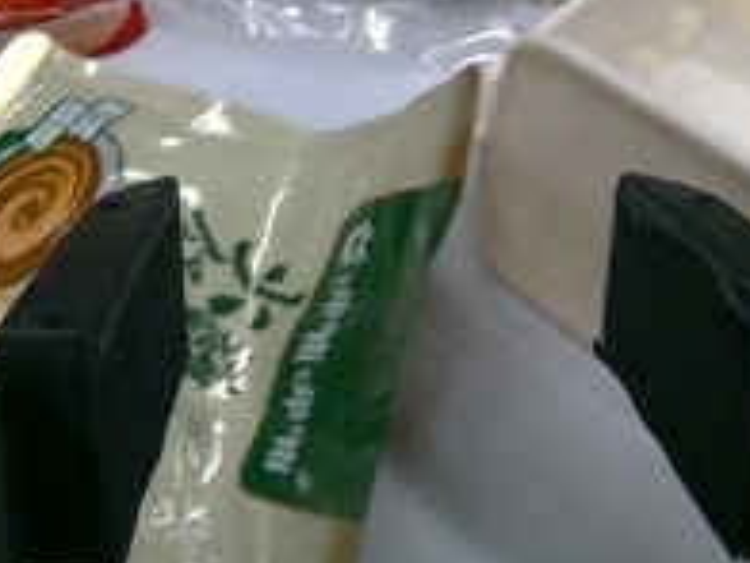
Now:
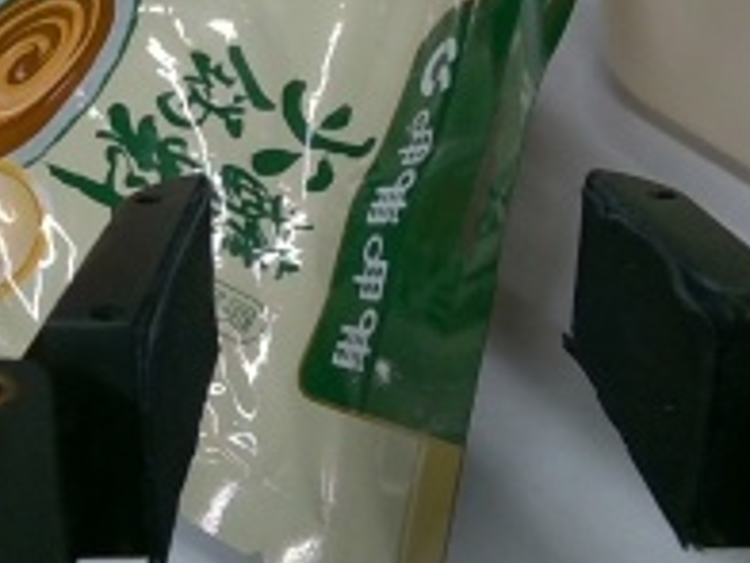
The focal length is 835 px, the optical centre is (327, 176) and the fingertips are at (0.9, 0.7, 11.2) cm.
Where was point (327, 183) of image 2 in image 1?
[266, 324]
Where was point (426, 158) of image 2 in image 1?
[345, 313]
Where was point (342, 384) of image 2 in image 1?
[273, 483]
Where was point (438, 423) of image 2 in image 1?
[345, 511]
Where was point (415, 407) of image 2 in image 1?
[328, 501]
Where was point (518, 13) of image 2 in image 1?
[414, 215]
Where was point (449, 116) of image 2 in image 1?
[362, 284]
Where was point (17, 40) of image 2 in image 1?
[19, 191]
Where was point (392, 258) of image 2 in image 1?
[316, 388]
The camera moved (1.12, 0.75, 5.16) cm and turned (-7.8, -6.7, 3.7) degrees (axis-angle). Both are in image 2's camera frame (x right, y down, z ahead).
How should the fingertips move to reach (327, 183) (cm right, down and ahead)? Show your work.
In image 1: (266, 324)
Lens distortion: small
With the camera's turn undone = (266, 324) rotated by (7.8, 6.7, -3.7) degrees = (370, 209)
Parallax in x = 370 - 327 = 43 px
Pixels from centre = 370 - 327 = 43 px
Depth = (focal length · move right - pixels from centre · move ahead) / parallax = (835 · 1.12 - 43 · 5.16) / 43 = (935.2 - 221.88) / 43 = 713.32 / 43 = 16.6 cm
Right of the camera = (x - centre x) · depth / focal length = (327 - 327) · 16.6 / 835 = 0.0 cm
Down from the camera = (y - centre y) · depth / focal length = (183 - 176) · 16.6 / 835 = 0.1 cm
Offset = (right, down, depth) - fingertips = (0.0, 0.1, 16.6) - (0.9, 0.7, 11.2) = (-0.9, -0.6, 5.4) cm
Would the fingertips close on that exact spot? no
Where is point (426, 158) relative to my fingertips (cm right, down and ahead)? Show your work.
In image 1: (345, 313)
Lens distortion: small
With the camera's turn undone = (345, 313) rotated by (7.8, 6.7, -3.7) degrees = (448, 194)
Parallax in y = 194 - 158 = 36 px
Pixels from centre = 194 - 176 = 18 px
Depth = (focal length · move down - pixels from centre · move ahead) / parallax = (835 · 0.75 - 18 · 5.16) / 36 = (626.25 - 92.88) / 36 = 533.37 / 36 = 14.8 cm
Right of the camera = (x - centre x) · depth / focal length = (426 - 327) · 14.8 / 835 = 1.8 cm
Down from the camera = (y - centre y) · depth / focal length = (158 - 176) · 14.8 / 835 = -0.3 cm
Offset = (right, down, depth) - fingertips = (1.8, -0.3, 14.8) - (0.9, 0.7, 11.2) = (0.9, -1.0, 3.6) cm
Would the fingertips close on that exact spot? no
